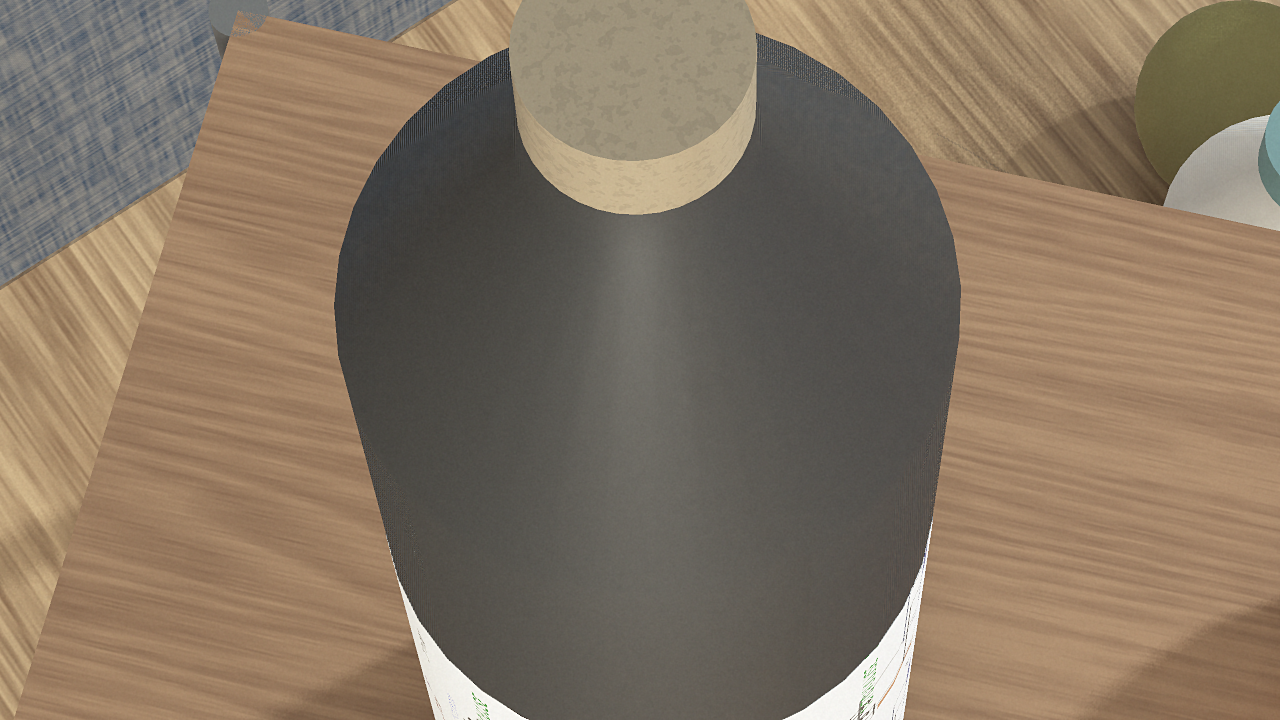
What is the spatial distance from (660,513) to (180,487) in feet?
0.924

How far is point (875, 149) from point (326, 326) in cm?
28.0

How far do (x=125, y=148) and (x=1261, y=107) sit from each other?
0.479 m

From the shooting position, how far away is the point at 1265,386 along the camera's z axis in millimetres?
768

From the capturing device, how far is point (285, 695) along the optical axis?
748 millimetres

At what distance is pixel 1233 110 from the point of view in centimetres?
100.3

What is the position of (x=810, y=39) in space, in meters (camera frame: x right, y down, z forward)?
(0.049, -0.092, 1.074)

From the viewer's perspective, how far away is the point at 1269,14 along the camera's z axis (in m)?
1.015

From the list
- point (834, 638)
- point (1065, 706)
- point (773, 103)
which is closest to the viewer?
point (773, 103)

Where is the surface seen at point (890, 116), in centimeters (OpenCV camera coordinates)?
(7.1, -6.9, 106.4)

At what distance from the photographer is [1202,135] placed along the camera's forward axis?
1007 millimetres

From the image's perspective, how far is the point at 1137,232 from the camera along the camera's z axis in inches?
30.74

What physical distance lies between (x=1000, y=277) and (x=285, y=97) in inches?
6.14

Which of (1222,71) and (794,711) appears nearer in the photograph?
(794,711)

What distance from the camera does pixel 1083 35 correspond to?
42.22 inches

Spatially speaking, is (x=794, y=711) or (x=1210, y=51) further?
(x=1210, y=51)

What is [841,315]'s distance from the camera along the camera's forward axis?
49.6cm
